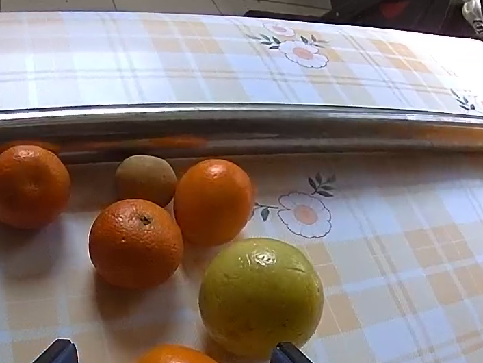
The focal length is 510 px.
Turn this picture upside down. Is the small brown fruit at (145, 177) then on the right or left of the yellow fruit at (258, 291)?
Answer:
right
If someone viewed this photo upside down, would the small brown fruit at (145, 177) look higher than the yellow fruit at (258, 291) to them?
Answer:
no
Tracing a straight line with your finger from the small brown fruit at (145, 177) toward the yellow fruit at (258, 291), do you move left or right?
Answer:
right
